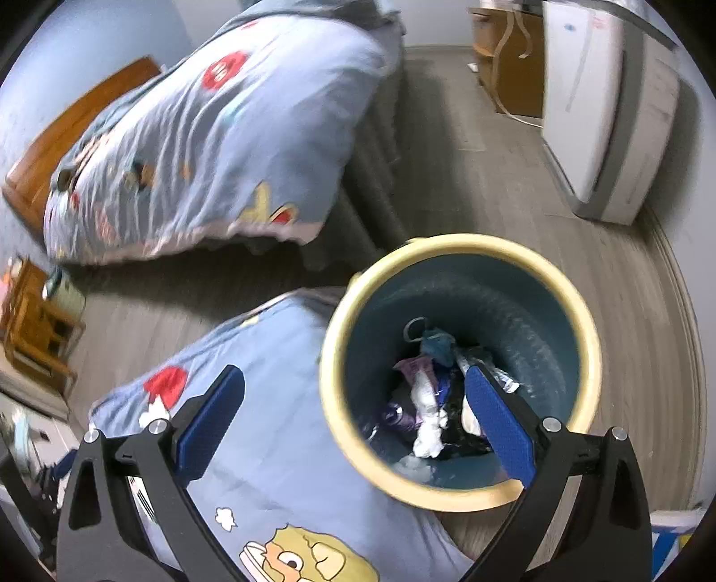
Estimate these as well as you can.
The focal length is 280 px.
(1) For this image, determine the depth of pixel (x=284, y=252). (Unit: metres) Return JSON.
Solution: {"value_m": 0.696}
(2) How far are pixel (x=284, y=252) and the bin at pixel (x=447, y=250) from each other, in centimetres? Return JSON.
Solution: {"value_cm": 51.0}
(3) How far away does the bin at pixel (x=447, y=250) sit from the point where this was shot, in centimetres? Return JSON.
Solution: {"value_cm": 27.3}
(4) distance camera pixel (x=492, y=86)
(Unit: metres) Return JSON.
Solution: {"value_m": 0.810}
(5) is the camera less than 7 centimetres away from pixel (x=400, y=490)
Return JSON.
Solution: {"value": false}
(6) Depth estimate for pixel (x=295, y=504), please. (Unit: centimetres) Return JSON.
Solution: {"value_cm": 19.8}
